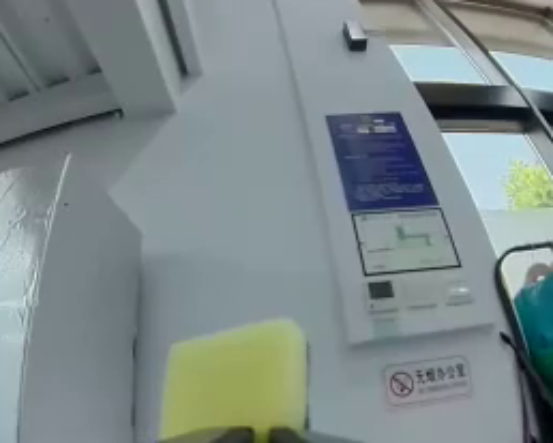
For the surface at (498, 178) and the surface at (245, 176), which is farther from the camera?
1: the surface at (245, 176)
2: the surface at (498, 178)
2
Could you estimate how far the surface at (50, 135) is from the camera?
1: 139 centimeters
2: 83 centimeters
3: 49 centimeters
1
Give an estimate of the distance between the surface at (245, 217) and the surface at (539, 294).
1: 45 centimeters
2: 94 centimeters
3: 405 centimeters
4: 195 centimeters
2
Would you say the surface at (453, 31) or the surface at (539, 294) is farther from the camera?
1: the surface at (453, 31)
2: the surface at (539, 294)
1
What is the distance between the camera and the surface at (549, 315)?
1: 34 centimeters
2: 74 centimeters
2
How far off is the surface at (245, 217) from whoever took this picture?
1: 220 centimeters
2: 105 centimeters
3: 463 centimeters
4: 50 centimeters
2
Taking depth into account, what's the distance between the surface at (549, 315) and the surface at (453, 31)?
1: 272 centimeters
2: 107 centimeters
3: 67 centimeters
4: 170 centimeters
1
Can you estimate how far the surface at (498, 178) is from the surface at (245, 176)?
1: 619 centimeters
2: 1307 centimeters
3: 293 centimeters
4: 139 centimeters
4
